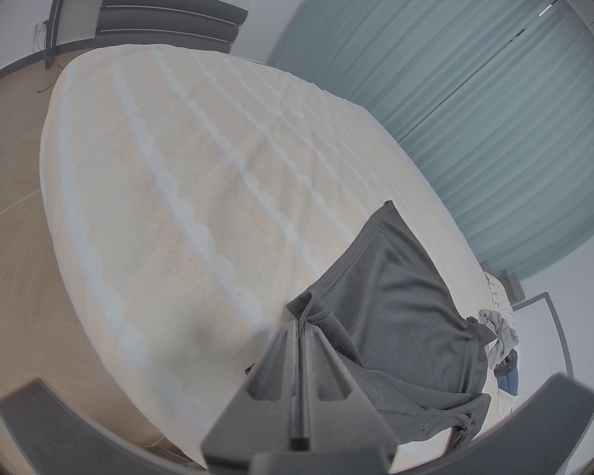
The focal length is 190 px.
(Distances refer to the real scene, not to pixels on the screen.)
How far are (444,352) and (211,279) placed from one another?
348 mm

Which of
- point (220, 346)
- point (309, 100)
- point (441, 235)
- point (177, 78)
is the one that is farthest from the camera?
point (441, 235)

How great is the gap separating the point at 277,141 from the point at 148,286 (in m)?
0.234

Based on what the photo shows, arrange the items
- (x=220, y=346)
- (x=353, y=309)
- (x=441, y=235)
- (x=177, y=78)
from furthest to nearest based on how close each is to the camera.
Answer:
1. (x=441, y=235)
2. (x=177, y=78)
3. (x=353, y=309)
4. (x=220, y=346)

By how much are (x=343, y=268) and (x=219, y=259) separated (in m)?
0.126

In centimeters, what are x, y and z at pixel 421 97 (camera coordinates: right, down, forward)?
(96.2, -107.8, 105.4)

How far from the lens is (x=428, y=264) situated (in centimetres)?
31.9

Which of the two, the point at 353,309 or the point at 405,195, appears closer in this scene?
the point at 353,309

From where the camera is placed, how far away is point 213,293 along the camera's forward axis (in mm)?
121

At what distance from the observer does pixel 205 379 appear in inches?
3.66

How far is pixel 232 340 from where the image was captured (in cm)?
11.4

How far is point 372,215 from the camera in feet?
0.963

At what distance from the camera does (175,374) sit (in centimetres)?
8.6

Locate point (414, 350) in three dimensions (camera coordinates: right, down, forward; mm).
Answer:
(147, 144, 192)

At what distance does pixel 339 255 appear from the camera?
211mm

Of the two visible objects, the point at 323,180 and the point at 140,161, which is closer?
the point at 140,161

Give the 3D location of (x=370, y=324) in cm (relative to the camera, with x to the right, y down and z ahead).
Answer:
(7.5, 8.9, 17.5)

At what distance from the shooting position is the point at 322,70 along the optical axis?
56.77 inches

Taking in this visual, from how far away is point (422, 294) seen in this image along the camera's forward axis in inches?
10.08

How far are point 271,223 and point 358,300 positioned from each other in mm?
114

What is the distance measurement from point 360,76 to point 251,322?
1.936 m

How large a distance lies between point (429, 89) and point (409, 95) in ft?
0.543

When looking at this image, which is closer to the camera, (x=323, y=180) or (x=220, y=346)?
(x=220, y=346)
